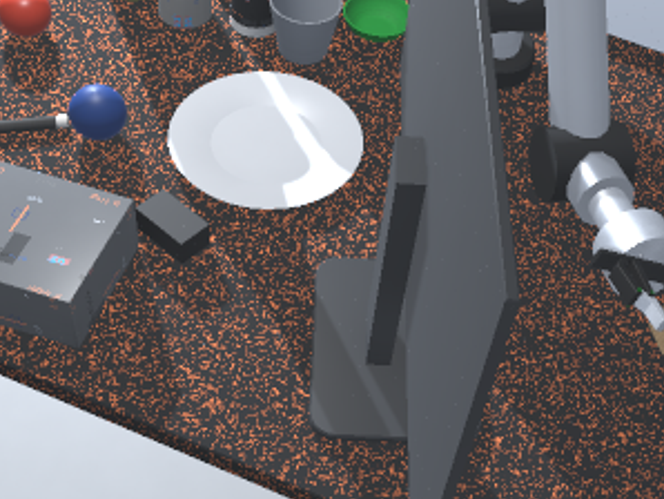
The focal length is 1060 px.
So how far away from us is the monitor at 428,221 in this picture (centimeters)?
roughly 84.3 cm
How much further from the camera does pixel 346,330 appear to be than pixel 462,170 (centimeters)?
roughly 41.0 cm
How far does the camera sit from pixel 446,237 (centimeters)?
roughly 73.7 cm
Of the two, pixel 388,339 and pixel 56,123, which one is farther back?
pixel 56,123
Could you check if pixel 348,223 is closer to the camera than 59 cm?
nope
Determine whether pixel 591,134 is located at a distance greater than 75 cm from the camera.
yep
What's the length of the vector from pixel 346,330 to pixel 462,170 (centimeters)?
roughly 43.8 cm
